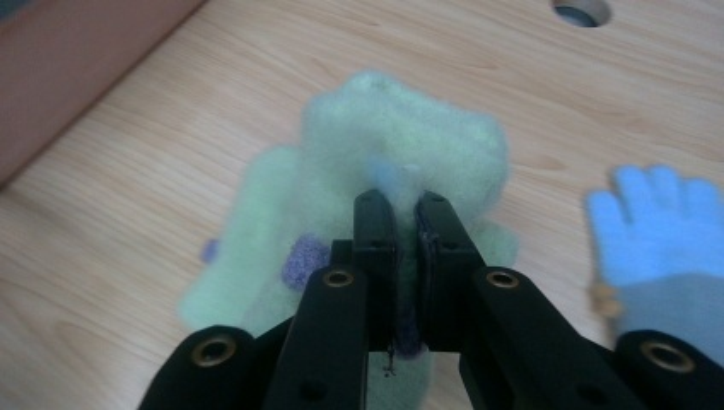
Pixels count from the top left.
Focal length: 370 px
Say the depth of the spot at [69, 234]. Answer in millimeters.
The camera is 213 mm from the spot at [69, 234].
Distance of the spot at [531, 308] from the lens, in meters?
Maybe 0.062 m.
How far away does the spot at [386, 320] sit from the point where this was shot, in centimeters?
7.5 cm from the camera.
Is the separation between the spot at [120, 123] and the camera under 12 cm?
No.
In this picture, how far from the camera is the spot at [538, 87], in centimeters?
Somewhere near 27.1 cm.
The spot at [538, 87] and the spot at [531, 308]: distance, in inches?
~10.0 in
